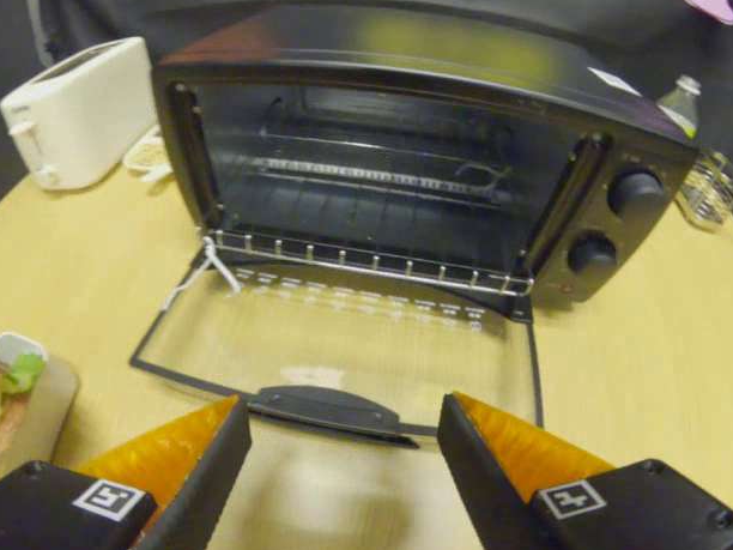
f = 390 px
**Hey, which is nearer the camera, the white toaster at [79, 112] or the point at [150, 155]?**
The white toaster

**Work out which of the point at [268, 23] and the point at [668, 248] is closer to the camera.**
The point at [268, 23]

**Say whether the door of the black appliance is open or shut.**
The door is open, folded down toward the table.

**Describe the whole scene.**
A black toaster oven with its glass door lowered sits on a light wood-coloured table, with a white toaster to its left. A clear bottle and a metal wire object are partly visible on the right, and a container with something green and brown in it is at the left edge. Two black and orange gripper fingers with square markers reach in from the bottom.

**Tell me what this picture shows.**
The picture shows a gripper in front of an open black toaster oven on a light-coloured table, with a white toaster and a few other items around it.

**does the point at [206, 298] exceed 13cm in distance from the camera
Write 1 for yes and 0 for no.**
1

